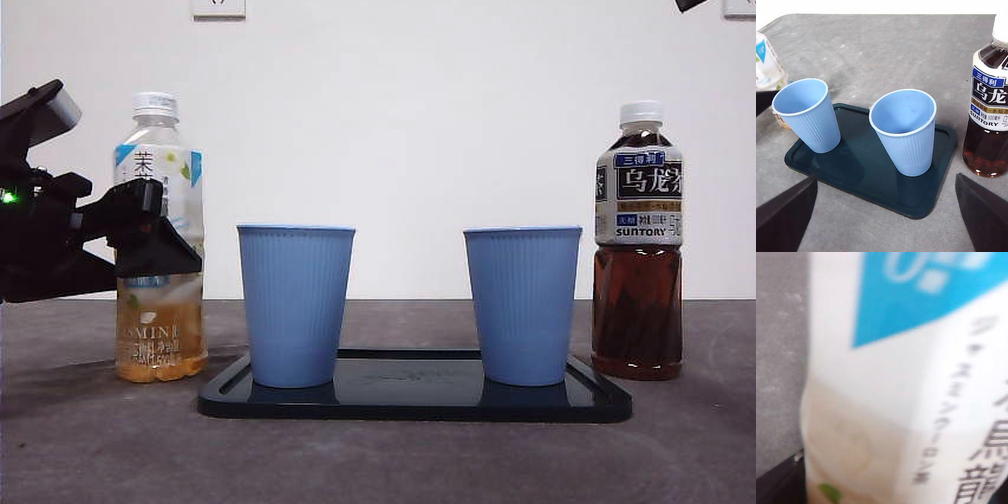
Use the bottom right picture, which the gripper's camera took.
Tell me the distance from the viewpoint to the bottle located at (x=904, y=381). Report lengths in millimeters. The camera is 66 mm from the bottle located at (x=904, y=381).
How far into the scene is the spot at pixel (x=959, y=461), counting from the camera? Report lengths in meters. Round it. Roughly 0.08 m from the viewpoint.
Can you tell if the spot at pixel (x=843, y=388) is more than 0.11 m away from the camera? no
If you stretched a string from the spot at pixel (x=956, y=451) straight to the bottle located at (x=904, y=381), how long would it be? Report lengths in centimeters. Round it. Estimated: 2 cm.
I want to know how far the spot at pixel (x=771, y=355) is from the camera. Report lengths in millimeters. Its depth is about 279 mm.
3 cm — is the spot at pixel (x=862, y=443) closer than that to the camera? no
